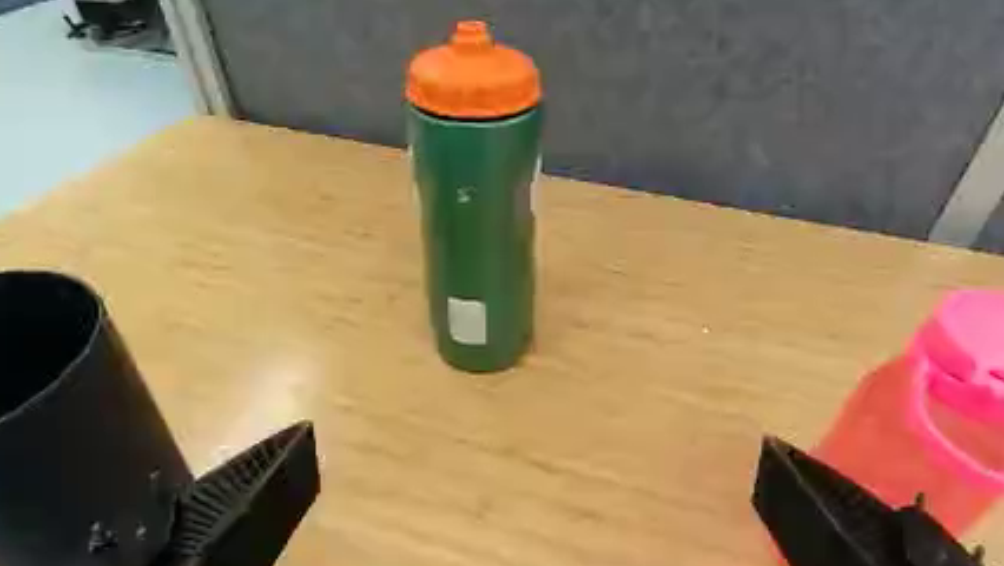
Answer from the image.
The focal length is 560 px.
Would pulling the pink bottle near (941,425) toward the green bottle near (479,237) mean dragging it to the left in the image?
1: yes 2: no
1: yes
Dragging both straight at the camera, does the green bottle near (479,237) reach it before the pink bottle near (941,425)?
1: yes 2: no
2: no
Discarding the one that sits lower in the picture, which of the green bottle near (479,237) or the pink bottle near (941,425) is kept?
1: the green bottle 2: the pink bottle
1: the green bottle
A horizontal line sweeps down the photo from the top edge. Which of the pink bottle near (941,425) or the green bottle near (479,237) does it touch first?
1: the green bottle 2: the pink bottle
1: the green bottle
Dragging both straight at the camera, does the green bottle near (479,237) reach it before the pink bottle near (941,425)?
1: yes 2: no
2: no
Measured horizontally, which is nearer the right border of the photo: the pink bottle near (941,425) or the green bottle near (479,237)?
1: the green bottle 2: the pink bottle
2: the pink bottle
